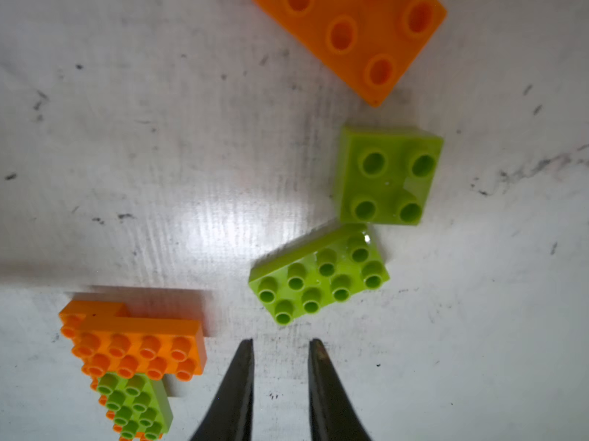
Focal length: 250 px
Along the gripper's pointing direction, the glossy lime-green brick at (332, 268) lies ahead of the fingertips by 3.7 centimetres.
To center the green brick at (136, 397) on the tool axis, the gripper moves 8.8 centimetres to the left and 7.4 centimetres down.
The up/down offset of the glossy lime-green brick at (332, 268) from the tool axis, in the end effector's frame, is 1.2 centimetres up.
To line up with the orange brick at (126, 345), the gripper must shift left.
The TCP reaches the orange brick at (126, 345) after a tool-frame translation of 8.1 centimetres to the left, 2.8 centimetres down and 2.7 centimetres forward.
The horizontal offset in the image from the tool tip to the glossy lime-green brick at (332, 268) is 2.7 centimetres to the right.
